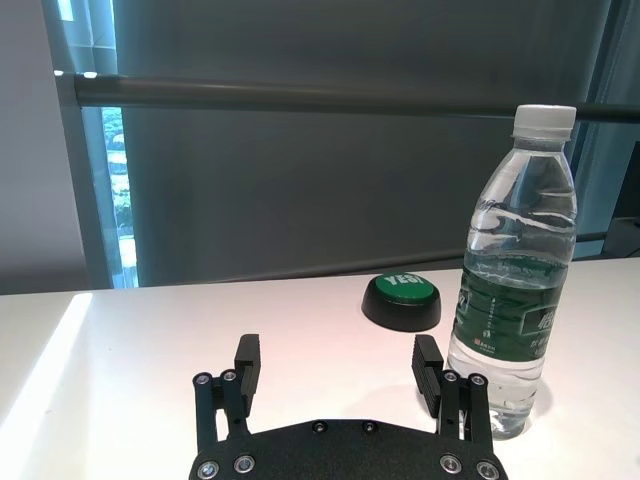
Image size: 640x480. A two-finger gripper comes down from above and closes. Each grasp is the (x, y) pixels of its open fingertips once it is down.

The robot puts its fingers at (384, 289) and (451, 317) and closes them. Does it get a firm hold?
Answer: Yes

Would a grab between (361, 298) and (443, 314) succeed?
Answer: Yes

